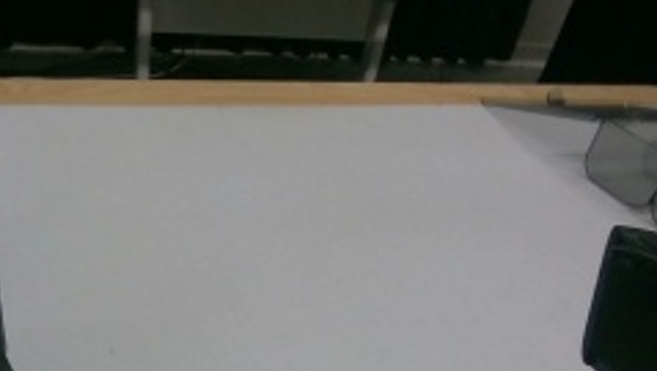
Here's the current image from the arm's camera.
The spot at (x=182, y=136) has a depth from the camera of 39.9 centimetres.
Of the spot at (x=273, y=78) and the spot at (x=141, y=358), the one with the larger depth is the spot at (x=273, y=78).
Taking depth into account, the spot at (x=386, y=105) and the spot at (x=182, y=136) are 19.4 centimetres apart.
